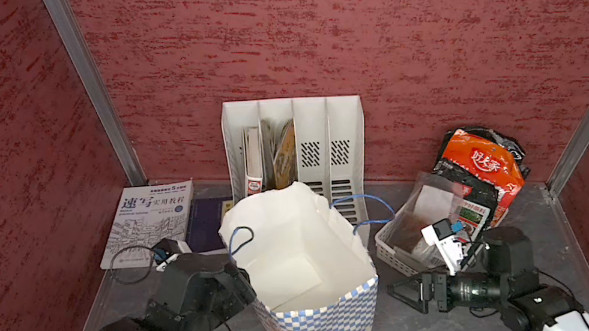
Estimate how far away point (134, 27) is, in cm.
92.3
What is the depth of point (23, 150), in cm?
79.8
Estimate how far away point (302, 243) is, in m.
1.01
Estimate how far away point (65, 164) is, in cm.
93.3
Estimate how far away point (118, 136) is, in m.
1.12
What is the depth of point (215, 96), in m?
1.05
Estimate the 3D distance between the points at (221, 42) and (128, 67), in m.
0.23
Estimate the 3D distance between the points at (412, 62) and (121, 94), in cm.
69.6
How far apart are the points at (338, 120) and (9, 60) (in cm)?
66.6
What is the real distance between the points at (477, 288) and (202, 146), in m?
0.82
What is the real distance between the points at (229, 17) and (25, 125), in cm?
44.2
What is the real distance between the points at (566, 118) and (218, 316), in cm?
99.4
